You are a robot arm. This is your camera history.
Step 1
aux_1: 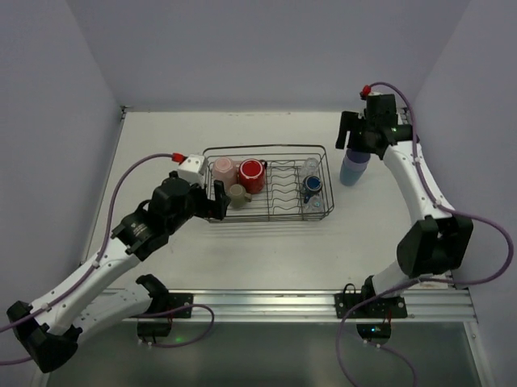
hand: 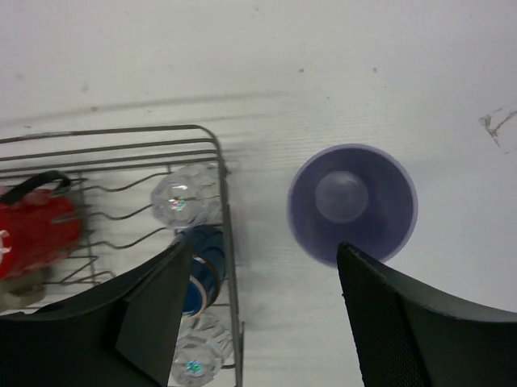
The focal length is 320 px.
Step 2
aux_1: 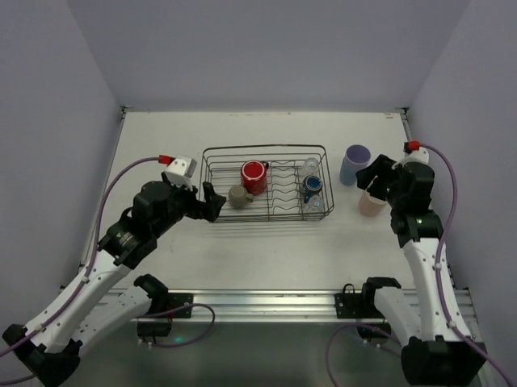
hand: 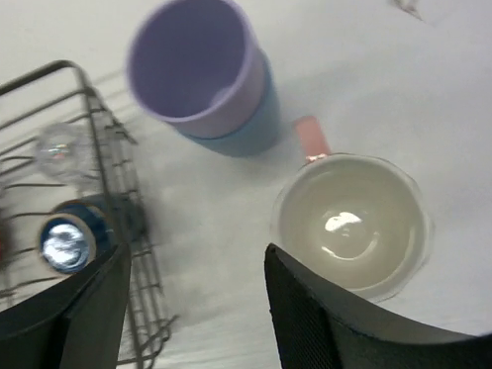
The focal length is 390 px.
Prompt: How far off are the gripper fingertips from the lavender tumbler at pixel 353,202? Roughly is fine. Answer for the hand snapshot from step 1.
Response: 20 cm

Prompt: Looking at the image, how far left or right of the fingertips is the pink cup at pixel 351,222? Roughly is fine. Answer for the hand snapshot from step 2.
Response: 12 cm to the right

